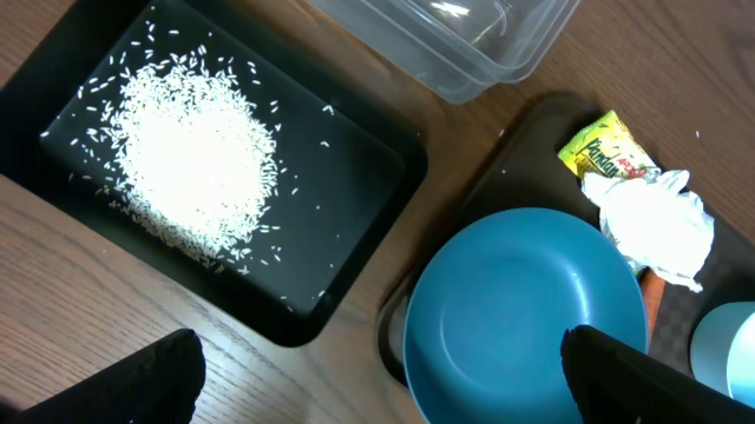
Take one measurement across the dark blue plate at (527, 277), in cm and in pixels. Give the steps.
Real size ≈ 19.2 cm
Opposite edges: (407, 316), (644, 314)
Apparent size = sqrt((644 - 407)^2 + (316 - 314)^2) = 237 px
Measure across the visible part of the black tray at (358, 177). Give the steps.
Real size ≈ 28.5 cm
Opposite edges: (44, 42), (375, 247)
Apparent size = sqrt((375 - 44)^2 + (247 - 42)^2) = 389 px
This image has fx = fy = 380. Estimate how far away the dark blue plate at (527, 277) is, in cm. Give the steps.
Depth = focal length * real size / apparent size = 380 * 19.2 / 237 = 30.8 cm
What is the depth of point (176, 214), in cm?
30.4
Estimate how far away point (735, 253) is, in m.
0.374
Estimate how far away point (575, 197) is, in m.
0.352
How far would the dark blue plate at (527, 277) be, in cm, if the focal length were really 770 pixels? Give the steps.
Depth = focal length * real size / apparent size = 770 * 19.2 / 237 = 62.4 cm
